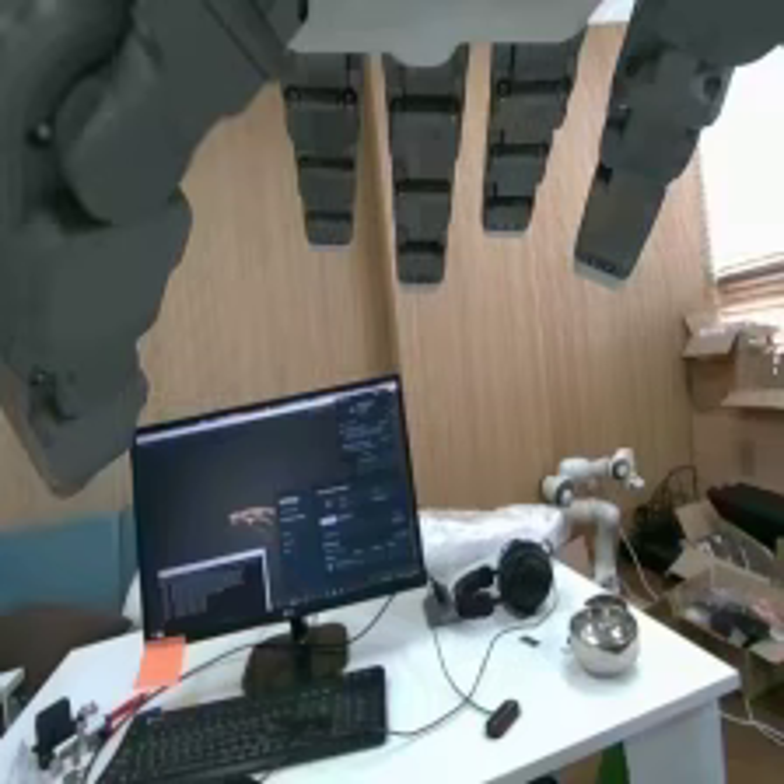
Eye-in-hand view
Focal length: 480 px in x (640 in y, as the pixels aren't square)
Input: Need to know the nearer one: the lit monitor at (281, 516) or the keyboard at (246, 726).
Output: The keyboard.
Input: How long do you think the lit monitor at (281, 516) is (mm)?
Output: 533 mm.
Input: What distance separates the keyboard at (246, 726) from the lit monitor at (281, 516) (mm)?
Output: 279 mm.
